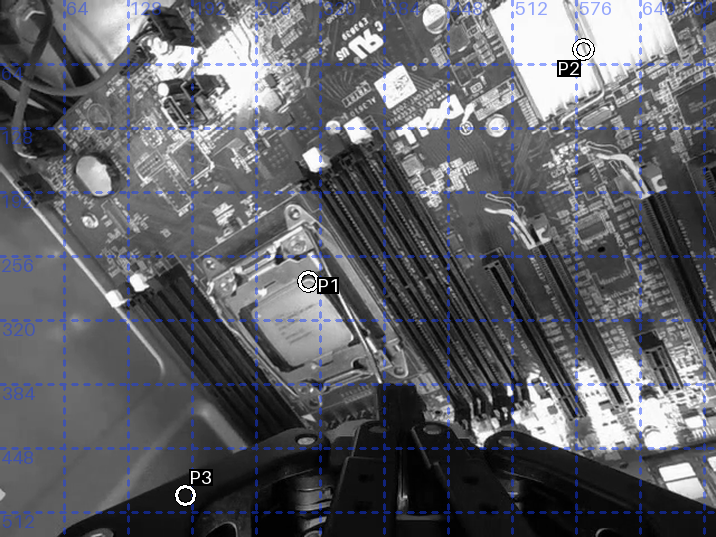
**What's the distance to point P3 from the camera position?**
83 millimetres or so.

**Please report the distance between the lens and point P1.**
Somewhere near 204 millimetres.

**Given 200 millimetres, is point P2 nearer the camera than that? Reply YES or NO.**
YES

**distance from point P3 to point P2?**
Estimated: 169 millimetres.

